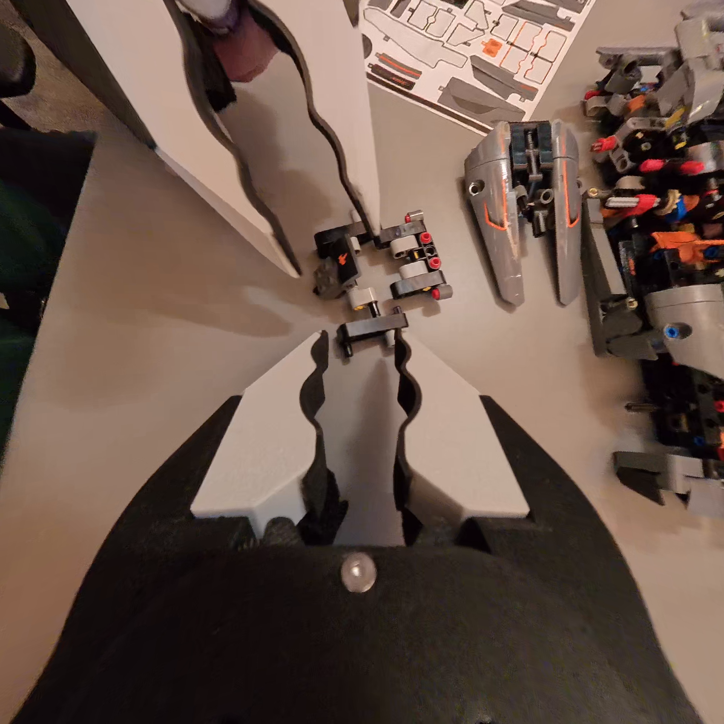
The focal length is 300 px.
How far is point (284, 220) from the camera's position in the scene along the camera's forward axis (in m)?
0.189

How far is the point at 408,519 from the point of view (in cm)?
15.6

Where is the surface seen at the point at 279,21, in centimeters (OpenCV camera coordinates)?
(-2.5, -10.5, 9.3)

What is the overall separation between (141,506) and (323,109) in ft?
0.423

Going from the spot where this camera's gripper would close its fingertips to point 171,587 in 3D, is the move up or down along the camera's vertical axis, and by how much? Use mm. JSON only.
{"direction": "down", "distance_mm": 50}

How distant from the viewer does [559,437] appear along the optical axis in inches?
6.55

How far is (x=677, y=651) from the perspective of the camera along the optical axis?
147 mm

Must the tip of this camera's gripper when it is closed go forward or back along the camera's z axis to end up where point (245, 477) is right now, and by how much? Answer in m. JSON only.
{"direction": "back", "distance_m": 0.084}

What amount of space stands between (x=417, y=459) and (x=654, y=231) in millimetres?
216

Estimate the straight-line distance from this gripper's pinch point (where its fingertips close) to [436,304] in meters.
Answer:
0.055

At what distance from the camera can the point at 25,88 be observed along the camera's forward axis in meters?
0.296

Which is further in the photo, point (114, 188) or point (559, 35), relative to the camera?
point (559, 35)

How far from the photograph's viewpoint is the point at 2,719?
0.448ft

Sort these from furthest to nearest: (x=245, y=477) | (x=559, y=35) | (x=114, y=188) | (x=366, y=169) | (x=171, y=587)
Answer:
(x=559, y=35), (x=114, y=188), (x=366, y=169), (x=245, y=477), (x=171, y=587)

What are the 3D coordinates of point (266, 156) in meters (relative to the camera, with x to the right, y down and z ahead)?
(-0.062, -0.134, 0.197)

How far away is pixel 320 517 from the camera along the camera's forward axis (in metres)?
0.155

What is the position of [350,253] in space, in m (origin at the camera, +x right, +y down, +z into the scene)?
(-0.006, -0.055, 0.153)

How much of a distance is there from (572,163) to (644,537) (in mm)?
210

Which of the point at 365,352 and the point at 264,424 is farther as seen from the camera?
the point at 365,352

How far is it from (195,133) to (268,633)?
0.139 meters

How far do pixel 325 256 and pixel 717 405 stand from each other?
0.705 ft

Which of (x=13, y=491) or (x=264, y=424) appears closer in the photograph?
(x=264, y=424)

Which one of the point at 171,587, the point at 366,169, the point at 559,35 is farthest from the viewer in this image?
the point at 559,35

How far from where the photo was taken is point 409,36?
217 mm

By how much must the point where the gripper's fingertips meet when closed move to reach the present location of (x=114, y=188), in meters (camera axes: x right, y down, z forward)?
(-0.156, -0.094, 0.038)

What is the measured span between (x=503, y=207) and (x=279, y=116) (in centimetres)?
15.8

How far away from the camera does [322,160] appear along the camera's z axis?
198mm
